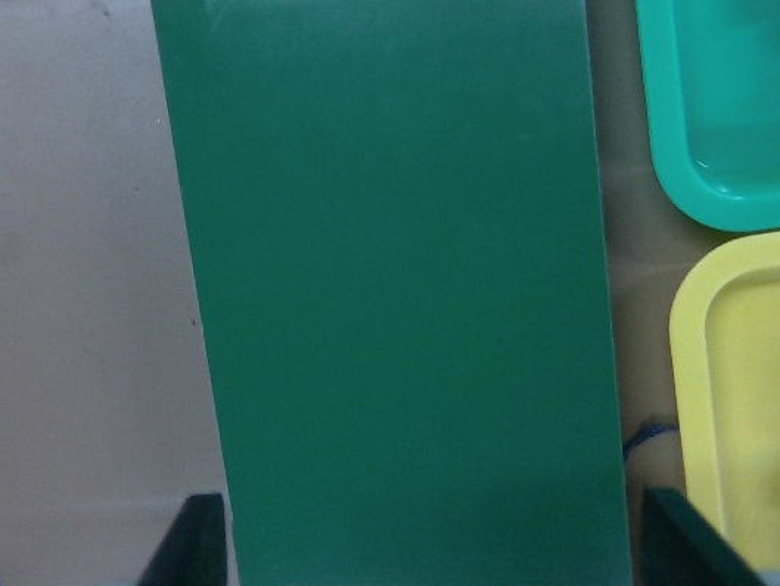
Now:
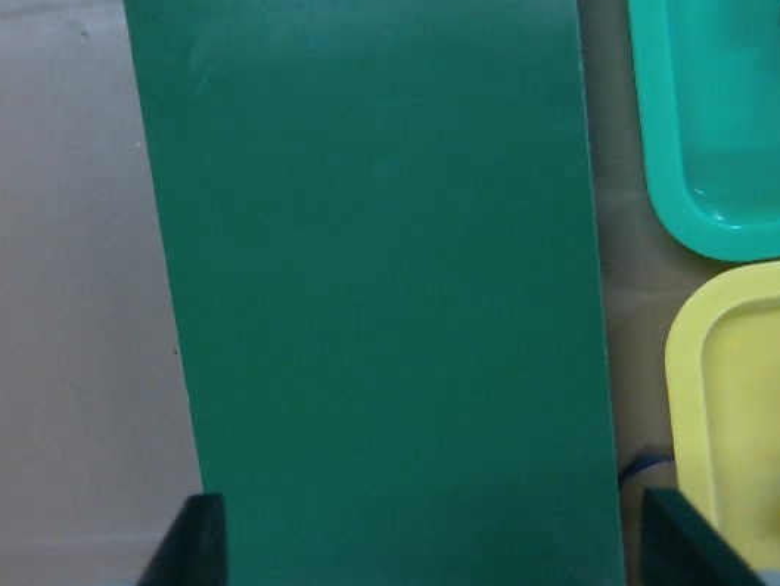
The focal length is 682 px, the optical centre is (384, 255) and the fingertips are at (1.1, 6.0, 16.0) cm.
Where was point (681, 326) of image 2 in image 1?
[685, 299]
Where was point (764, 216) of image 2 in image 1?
[766, 187]
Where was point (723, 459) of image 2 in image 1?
[727, 432]
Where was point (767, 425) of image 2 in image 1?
[770, 398]
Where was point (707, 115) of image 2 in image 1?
[711, 90]
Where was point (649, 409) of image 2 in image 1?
[654, 380]
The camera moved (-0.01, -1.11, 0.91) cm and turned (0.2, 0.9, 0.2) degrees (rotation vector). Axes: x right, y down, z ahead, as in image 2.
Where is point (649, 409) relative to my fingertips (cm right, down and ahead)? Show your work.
In image 1: (654, 380)
Lens distortion: small
Corrected for the turn = (654, 380) rotated by (-0.2, -0.9, -0.2) degrees = (642, 381)
Shift in y = 381 − 409 = -28 px
Pixels from centre = 381 − 255 = 126 px
Depth = (focal length × move down − pixels from centre × move ahead) / shift = (682 × (-1.11) − 126 × 0.91) / (-28) = (-757.02 − 114.66) / (-28) = -871.68 / (-28) = 31.1 cm
Right of the camera = (x − centre x) × depth / focal length = (649 − 384) × 31.1 / 682 = 12.1 cm
Down from the camera = (y − centre y) × depth / focal length = (409 − 255) × 31.1 / 682 = 7.0 cm
Offset = (right, down, depth) − fingertips = (12.1, 7.0, 31.1) − (1.1, 6.0, 16.0) = (11.0, 1.0, 15.1) cm
Is that point where the fingertips would close? no
